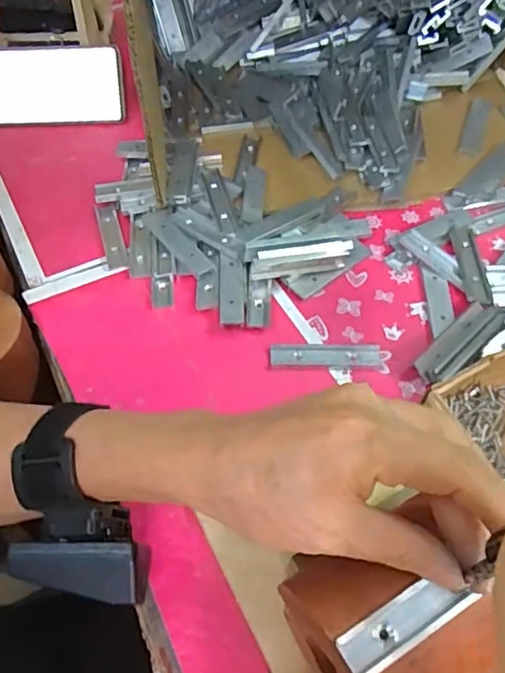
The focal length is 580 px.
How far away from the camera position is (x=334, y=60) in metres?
0.604

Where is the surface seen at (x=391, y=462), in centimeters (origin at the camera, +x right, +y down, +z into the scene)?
(5.0, 4.6, 22.3)

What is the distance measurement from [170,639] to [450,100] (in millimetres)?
549

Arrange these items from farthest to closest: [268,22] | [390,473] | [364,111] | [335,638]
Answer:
[268,22] → [364,111] → [335,638] → [390,473]

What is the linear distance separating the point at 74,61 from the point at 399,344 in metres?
0.427

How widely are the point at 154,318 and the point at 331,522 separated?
0.856 feet

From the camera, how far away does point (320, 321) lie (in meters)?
0.458

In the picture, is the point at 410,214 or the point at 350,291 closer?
the point at 350,291

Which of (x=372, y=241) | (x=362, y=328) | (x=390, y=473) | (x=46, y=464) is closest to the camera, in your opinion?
(x=390, y=473)

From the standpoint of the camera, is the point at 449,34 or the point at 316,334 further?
the point at 449,34

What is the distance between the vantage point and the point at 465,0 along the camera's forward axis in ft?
1.840

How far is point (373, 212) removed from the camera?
1.722 feet

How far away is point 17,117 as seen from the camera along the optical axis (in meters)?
0.594

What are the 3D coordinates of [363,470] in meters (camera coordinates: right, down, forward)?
(0.041, 0.050, 0.227)

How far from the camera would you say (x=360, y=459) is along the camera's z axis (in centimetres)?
22.5

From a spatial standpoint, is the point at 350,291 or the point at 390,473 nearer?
the point at 390,473

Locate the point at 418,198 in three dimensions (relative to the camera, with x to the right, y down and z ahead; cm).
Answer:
(14.7, -12.4, 53.2)

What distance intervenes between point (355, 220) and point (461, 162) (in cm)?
12.5

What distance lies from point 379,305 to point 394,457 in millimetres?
261

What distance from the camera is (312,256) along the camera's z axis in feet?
1.527

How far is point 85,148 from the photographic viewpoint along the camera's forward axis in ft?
1.937

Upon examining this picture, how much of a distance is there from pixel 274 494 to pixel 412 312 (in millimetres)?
265

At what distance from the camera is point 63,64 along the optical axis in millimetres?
571
